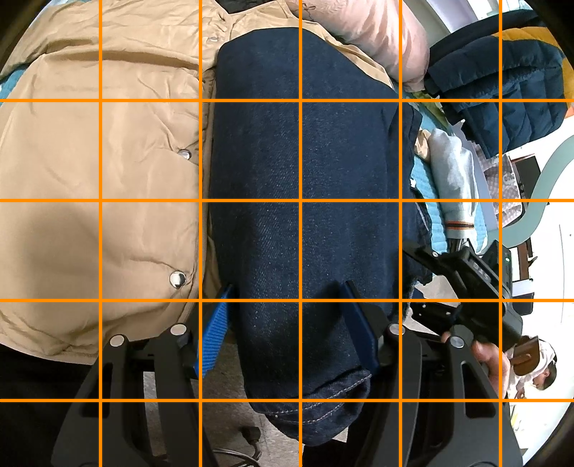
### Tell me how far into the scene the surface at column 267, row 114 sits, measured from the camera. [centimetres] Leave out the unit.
12.1

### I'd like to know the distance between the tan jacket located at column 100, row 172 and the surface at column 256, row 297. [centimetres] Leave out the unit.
12.2

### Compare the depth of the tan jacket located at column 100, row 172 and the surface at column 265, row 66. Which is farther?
surface at column 265, row 66

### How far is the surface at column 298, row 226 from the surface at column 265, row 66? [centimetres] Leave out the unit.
11.9

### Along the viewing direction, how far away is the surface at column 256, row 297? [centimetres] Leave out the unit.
10.4

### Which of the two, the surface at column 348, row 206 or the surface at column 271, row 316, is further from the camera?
surface at column 348, row 206

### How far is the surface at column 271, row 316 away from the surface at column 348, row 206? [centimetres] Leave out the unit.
8.4

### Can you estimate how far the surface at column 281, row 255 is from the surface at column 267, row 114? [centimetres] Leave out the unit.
8.5

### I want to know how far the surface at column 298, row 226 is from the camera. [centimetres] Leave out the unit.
11.7

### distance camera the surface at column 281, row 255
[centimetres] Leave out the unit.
11.1

